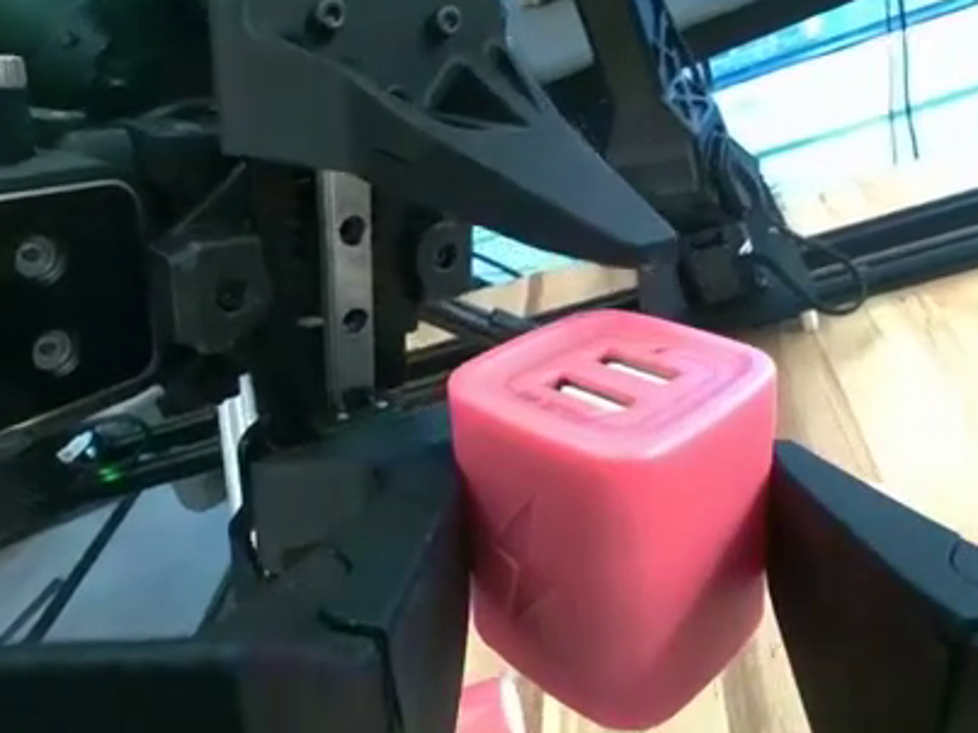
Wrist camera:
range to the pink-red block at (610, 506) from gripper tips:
25 mm
